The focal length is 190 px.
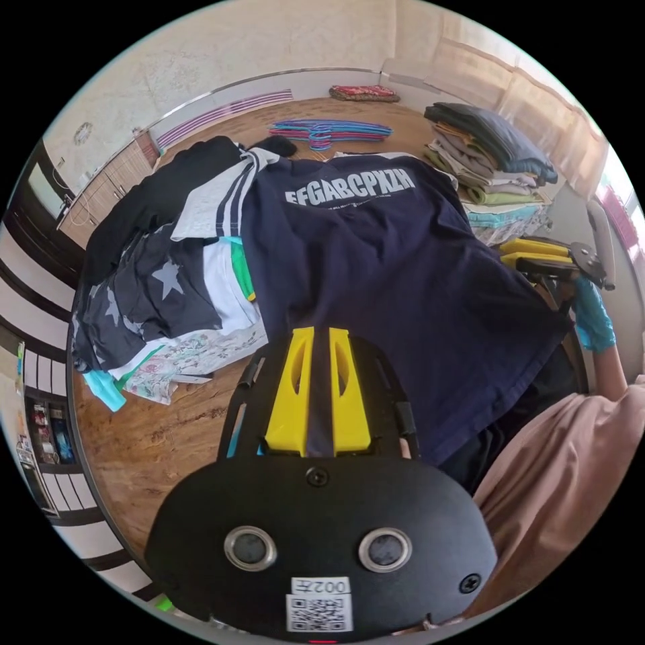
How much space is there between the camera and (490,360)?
0.178 metres

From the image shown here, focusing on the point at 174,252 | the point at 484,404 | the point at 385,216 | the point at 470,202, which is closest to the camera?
the point at 484,404

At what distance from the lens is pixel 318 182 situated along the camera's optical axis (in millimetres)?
345

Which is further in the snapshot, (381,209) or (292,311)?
(381,209)

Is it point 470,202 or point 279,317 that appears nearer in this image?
point 279,317

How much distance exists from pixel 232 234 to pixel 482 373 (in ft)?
1.258

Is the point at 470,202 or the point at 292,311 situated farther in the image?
the point at 470,202

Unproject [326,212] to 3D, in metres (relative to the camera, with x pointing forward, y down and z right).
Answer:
(0.290, -0.195, 0.001)

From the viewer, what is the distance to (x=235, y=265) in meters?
0.255

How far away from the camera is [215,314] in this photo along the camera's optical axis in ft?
0.899

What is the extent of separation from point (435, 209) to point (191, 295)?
19.95 inches

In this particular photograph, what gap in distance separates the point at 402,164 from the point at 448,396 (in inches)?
20.88

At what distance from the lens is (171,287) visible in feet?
0.836

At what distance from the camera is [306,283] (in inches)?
9.89

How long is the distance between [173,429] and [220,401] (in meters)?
0.376

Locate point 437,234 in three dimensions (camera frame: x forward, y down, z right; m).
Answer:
(0.321, -0.190, 0.230)

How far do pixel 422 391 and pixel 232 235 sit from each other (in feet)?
1.077

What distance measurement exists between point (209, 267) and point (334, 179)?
0.325 metres

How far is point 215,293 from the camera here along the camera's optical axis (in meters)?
0.263

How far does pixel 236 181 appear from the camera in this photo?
9.61 inches

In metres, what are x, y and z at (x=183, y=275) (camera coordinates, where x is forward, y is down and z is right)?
(0.241, -0.081, -0.224)

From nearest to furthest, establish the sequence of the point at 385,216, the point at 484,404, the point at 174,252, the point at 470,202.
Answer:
the point at 484,404, the point at 174,252, the point at 385,216, the point at 470,202

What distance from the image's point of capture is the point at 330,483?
44mm
